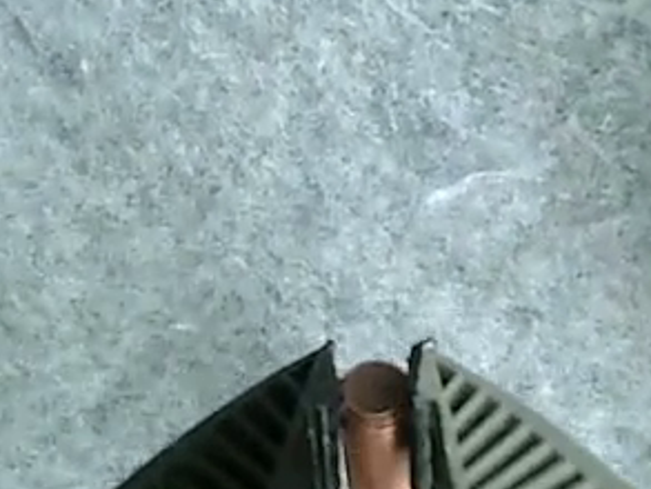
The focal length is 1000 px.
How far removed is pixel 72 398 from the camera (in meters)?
0.185

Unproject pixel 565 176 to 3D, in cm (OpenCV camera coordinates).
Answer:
(3.6, -1.0, 14.7)

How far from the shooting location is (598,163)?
145 millimetres

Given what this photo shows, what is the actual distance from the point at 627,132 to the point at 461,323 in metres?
0.042

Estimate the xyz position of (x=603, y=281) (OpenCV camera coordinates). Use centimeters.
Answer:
(4.3, 0.6, 15.4)

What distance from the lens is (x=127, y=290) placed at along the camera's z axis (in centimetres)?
17.2

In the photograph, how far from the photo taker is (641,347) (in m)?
0.159

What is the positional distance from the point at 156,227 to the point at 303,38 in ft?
0.135

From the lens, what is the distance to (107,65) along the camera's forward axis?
0.153m

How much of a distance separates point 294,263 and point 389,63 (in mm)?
38

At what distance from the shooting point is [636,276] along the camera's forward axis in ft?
0.501

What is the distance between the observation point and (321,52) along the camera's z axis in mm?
145

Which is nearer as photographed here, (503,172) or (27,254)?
(503,172)

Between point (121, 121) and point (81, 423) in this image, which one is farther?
point (81, 423)

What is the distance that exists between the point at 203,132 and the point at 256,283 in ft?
0.089

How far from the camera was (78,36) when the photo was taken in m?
0.151

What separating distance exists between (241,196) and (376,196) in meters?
0.022

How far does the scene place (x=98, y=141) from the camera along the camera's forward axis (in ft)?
0.522

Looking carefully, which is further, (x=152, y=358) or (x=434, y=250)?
(x=152, y=358)

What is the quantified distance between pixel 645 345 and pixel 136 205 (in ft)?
0.278

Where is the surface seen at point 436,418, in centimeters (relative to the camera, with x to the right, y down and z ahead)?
(1.2, 1.9, 11.0)
